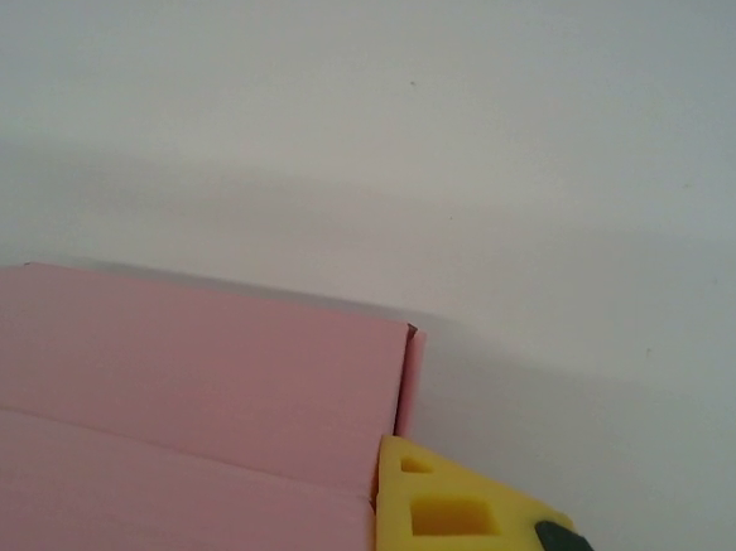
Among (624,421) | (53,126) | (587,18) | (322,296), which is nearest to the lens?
(624,421)

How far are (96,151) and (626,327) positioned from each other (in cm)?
28.3

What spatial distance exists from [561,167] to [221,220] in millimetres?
174

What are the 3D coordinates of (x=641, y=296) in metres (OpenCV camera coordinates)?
(0.116, 0.009, 0.208)

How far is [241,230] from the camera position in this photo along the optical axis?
237 mm

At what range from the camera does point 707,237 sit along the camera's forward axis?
226 millimetres

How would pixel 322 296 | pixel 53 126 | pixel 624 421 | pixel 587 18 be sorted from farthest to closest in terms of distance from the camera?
1. pixel 587 18
2. pixel 53 126
3. pixel 322 296
4. pixel 624 421

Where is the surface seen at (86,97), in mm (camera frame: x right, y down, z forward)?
(-175, -111, 303)

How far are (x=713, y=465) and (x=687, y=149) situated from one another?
6.63 inches

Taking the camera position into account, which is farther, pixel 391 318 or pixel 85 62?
pixel 85 62

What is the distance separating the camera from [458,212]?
0.784 ft

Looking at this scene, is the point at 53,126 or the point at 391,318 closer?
the point at 391,318

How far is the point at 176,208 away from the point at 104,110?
10.4 cm

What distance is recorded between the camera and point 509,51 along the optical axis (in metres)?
0.318

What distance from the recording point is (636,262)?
0.218 metres

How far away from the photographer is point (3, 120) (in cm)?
29.3

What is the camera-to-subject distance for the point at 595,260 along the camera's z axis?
0.220 meters

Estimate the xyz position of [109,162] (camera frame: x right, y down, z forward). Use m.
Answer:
(-0.142, -0.062, 0.268)

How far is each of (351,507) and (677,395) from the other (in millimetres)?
165

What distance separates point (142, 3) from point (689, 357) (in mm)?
423

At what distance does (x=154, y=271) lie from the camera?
223 millimetres

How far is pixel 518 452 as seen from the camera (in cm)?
17.3

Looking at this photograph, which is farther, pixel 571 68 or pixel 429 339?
pixel 571 68
